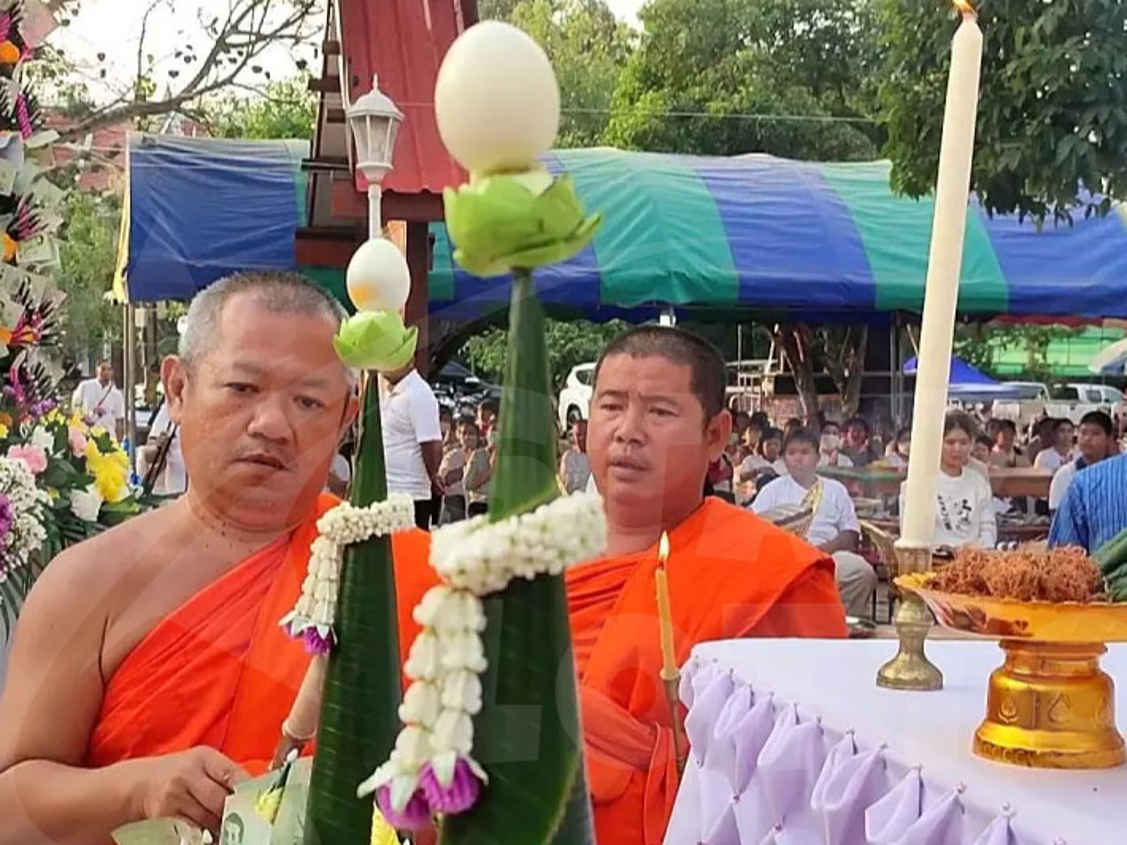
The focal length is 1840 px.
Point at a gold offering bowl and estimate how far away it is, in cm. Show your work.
Position in the image: (1050, 674)
Edge pixels: (896, 580), (1110, 701)
Apparent size = sqrt((1110 - 896)**2 + (701 - 580)**2) = 246 px
Real size ~ 19.5 cm
Depth = focal length * real size / apparent size = 1840 * 19.5 / 246 = 145.9 cm
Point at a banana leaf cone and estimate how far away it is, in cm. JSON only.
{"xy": [354, 726], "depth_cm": 121.3}
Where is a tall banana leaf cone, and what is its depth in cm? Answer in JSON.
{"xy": [524, 720], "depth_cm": 91.7}
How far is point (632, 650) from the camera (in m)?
2.442
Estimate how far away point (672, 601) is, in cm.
248.5
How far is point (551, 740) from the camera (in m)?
0.924
